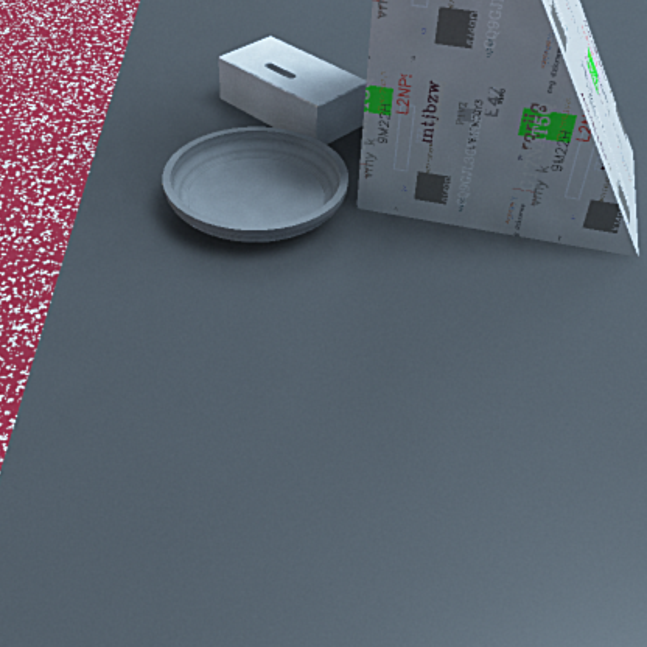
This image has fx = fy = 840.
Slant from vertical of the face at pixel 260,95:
0 degrees
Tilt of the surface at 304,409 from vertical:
90 degrees
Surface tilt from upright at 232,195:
90 degrees
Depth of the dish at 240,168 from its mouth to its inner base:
0.01 m
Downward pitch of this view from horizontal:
43 degrees
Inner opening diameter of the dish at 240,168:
0.06 m
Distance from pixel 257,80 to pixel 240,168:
0.05 m
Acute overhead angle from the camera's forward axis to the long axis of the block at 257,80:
48 degrees
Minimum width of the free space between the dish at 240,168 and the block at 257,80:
0.01 m
